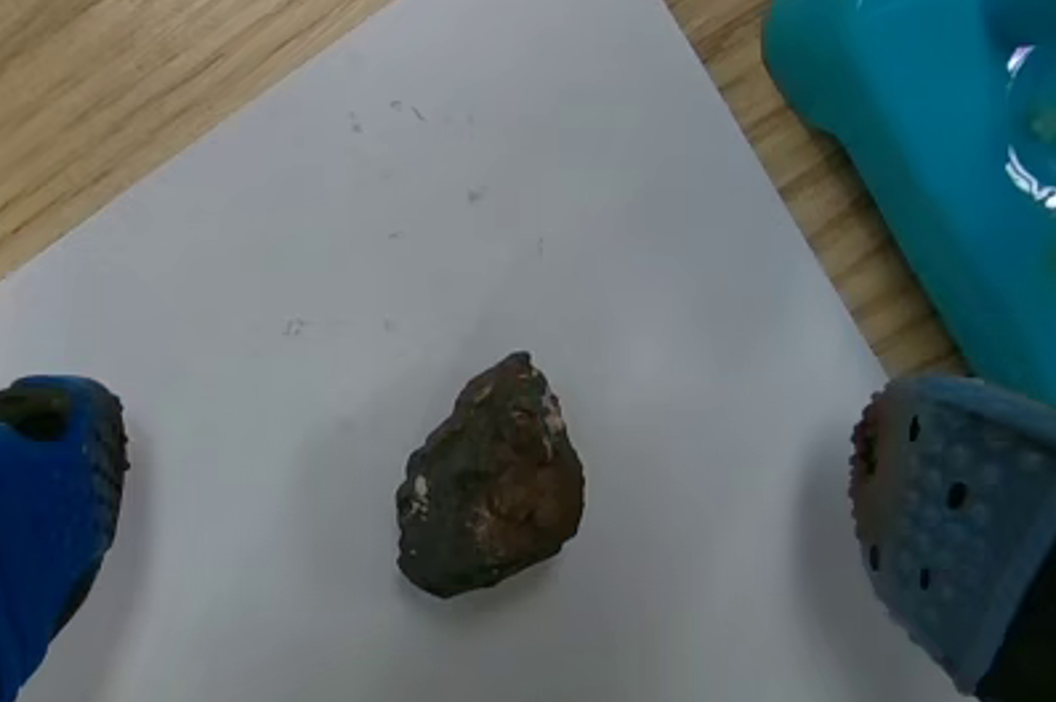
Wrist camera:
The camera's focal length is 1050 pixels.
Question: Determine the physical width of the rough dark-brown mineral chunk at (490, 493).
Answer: 2.1 cm

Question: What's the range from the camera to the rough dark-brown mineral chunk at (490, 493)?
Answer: 10.9 cm

